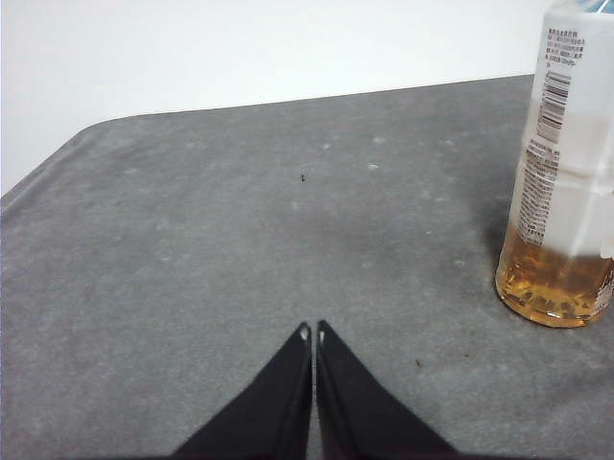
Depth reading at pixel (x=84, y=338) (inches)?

11.6 in

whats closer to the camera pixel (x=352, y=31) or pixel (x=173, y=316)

pixel (x=173, y=316)

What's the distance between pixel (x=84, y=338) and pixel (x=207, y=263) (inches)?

4.0 in

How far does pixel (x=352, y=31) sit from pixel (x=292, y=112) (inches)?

5.6 in

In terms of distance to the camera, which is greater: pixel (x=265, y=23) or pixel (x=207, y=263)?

pixel (x=265, y=23)

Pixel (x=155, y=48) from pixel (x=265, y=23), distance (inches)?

6.5 in

